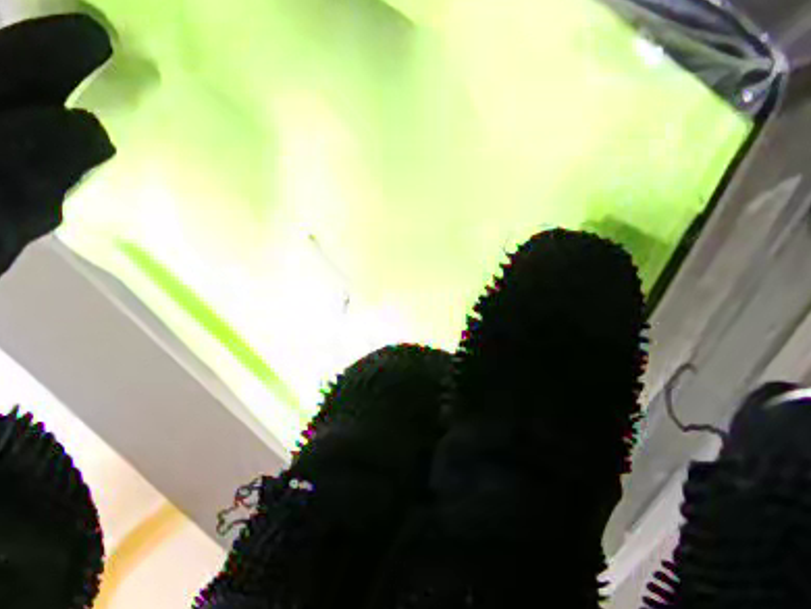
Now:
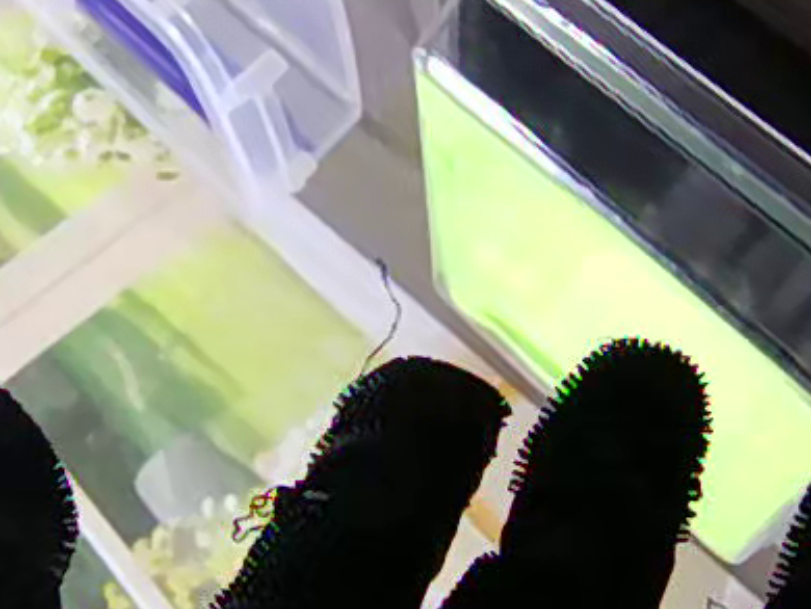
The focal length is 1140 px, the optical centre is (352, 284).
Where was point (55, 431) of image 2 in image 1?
out of view
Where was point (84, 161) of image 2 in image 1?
out of view
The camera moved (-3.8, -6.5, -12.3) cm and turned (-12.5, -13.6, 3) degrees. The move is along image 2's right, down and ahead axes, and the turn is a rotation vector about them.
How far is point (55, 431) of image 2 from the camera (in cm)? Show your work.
In image 1: out of view, so can't triangulate
Estimated depth ≈ 61.0 cm
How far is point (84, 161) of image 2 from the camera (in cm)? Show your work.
In image 1: out of view, so can't triangulate
Estimated depth ≈ 74.6 cm
